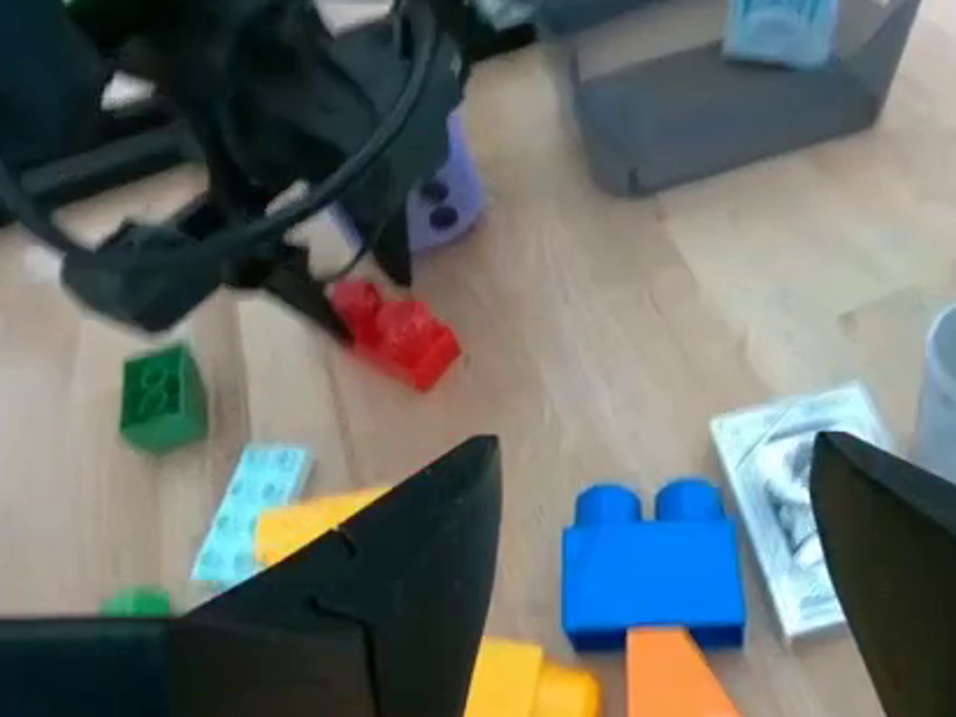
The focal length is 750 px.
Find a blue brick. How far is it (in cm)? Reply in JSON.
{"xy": [653, 571], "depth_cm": 26.5}
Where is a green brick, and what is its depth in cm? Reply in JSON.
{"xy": [163, 409], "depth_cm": 35.5}
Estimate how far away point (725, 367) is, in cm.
35.0
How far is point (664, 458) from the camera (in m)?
0.33
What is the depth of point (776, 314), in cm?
36.4
